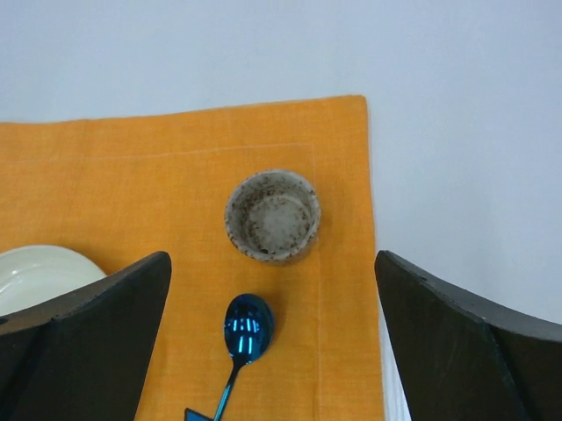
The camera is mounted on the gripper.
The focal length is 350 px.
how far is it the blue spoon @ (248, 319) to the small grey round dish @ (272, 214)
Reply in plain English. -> The blue spoon @ (248, 319) and the small grey round dish @ (272, 214) sit about 9.0 cm from each other.
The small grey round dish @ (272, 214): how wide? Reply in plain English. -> The true width of the small grey round dish @ (272, 214) is 7.1 cm.
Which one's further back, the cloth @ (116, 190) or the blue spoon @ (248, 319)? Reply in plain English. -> Of the cloth @ (116, 190) and the blue spoon @ (248, 319), the more distant from the viewpoint is the cloth.
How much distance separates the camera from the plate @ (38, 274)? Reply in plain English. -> The camera sees the plate @ (38, 274) at a depth of 29.6 cm.
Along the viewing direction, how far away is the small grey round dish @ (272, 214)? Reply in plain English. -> The small grey round dish @ (272, 214) sits 29.0 cm from the camera.
